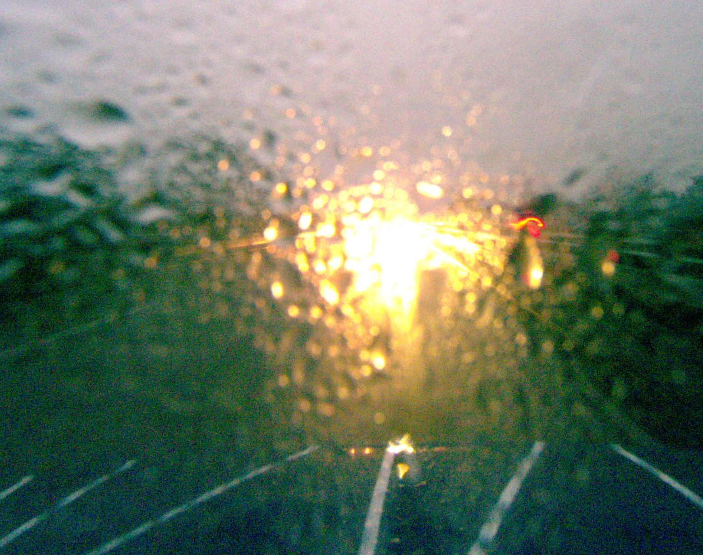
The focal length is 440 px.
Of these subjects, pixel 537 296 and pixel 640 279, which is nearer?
pixel 640 279

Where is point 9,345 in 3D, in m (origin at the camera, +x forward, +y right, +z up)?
(7.11, -4.96, -0.94)

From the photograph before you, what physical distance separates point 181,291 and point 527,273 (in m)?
8.48

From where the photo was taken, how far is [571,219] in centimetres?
4292

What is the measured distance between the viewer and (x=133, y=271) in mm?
15556

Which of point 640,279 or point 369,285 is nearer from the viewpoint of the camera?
point 640,279

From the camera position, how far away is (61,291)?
483 inches

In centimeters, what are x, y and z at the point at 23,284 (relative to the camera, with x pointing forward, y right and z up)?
(1139, -778, -8)

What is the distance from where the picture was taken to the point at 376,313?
7.87 m

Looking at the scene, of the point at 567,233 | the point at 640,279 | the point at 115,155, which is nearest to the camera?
the point at 640,279

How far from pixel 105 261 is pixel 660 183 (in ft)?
221

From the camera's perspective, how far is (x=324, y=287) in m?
11.2

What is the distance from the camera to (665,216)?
27159 millimetres

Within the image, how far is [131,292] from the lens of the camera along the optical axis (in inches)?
487

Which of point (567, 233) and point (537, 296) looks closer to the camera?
point (537, 296)

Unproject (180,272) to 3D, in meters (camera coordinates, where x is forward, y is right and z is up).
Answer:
(16.76, -6.17, 0.26)

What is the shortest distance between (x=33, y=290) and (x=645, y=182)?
2777 inches

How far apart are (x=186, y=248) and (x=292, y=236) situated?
59.8 ft

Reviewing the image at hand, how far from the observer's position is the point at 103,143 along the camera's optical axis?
5118cm

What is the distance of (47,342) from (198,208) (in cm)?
3947

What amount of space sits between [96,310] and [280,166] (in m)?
36.5

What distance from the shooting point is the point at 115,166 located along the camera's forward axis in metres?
52.1

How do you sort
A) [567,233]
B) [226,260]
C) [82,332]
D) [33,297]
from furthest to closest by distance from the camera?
[226,260] > [33,297] > [567,233] > [82,332]
